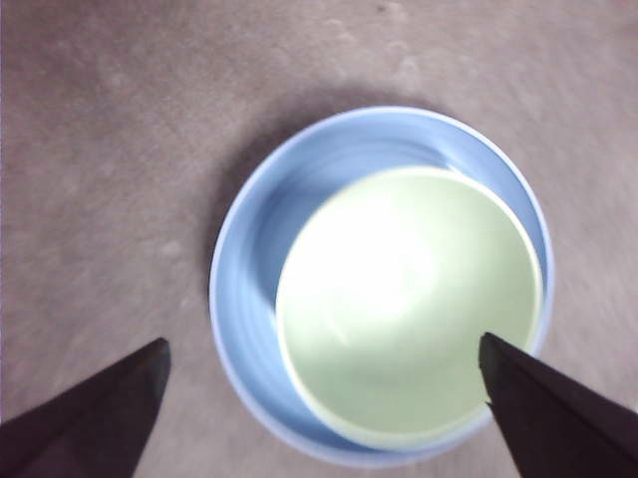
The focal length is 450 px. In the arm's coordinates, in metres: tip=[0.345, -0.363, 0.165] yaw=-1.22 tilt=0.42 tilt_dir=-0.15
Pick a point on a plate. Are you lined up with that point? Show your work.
Plate: pixel (249, 289)
Spot straight below the gripper: (287, 304)
Offset right in the picture ≈ -0.016 m
Offset up in the picture ≈ 0.003 m
Picture right, in the arm's axes = (cos(yaw), sin(yaw)) = (cos(-1.22), sin(-1.22)) = (0.344, -0.939)
Picture up, in the arm's axes = (-sin(yaw), cos(yaw)) = (0.939, 0.344)
Move = offset right · picture right + offset up · picture up = -0.016 · (0.344, -0.939) + 0.003 · (0.939, 0.344) = (-0.003, 0.016) m
New position = tip + move = (0.345, -0.363) + (-0.003, 0.016) = (0.342, -0.347) m
Distance to move = √((-0.003)² + 0.016²) = 0.016 m
Lined up (within 0.02 m)? 0.016 < 0.02, so yes
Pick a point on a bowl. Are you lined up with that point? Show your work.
Bowl: pixel (409, 299)
Spot straight below the gripper: (287, 304)
Offset right in the picture ≈ 0.082 m
Offset up in the picture ≈ -0.006 m
Picture right, in the arm's axes = (cos(yaw), sin(yaw)) = (cos(-1.22), sin(-1.22)) = (0.344, -0.939)
Picture up, in the arm's axes = (-sin(yaw), cos(yaw)) = (0.939, 0.344)
Move = offset right · picture right + offset up · picture up = 0.082 · (0.344, -0.939) + (-0.006) · (0.939, 0.344) = (0.023, -0.079) m
New position = tip + move = (0.345, -0.363) + (0.023, -0.079) = (0.368, -0.442) m
Distance to move = √(0.023² + (-0.079)²) = 0.082 m
Lined up (within 0.02 m)? 0.082 ≥ 0.02, so no
